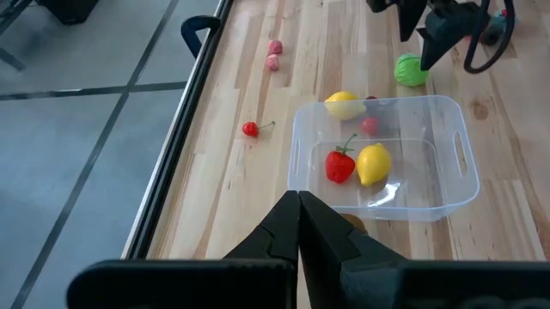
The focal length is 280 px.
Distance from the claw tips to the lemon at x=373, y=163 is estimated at 27 cm.
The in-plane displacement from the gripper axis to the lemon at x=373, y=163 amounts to 11 cm right and 7 cm down.
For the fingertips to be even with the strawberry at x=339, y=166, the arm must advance 25 cm.
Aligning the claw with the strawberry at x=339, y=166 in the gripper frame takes 7 cm right and 8 cm down.
